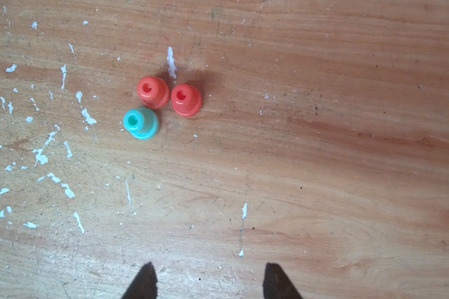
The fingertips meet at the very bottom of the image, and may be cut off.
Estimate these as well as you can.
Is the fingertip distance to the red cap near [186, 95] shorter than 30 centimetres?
yes
